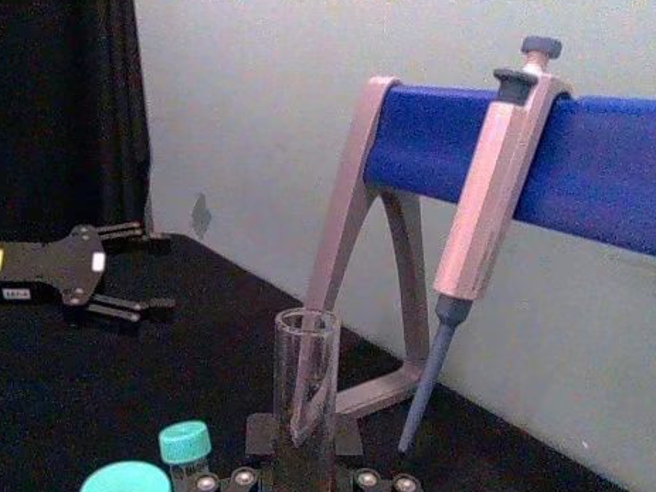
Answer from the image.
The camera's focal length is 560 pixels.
Input: Estimate the real-world distance between the spot at pixel <31, 78> and the spot at pixel <347, 125>.
Output: Approx. 59.7 cm
Input: depth of the spot at pixel <551, 438>
Output: Approx. 45.2 cm
Input: Estimate depth: the spot at pixel <228, 142>.
Output: Approx. 77.0 cm
Input: depth of the spot at pixel <347, 125>
Output: Approx. 58.1 cm
